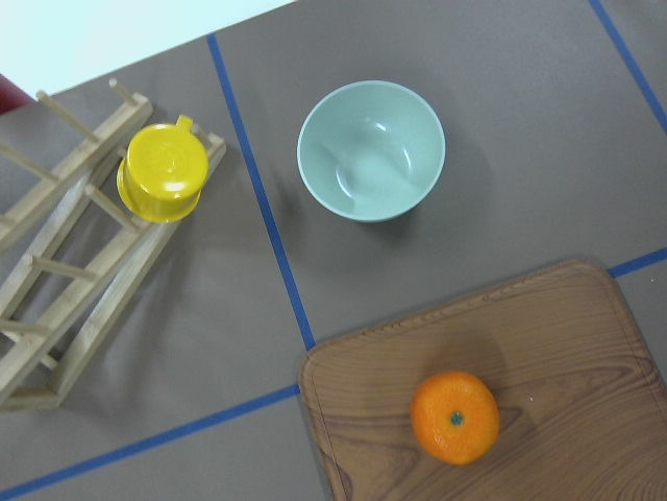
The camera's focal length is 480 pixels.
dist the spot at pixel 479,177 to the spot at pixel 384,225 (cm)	11
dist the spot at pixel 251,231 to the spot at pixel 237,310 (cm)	8
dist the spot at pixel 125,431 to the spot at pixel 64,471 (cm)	7
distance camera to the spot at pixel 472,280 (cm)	46
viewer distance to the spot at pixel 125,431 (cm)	47
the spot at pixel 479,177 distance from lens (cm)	49
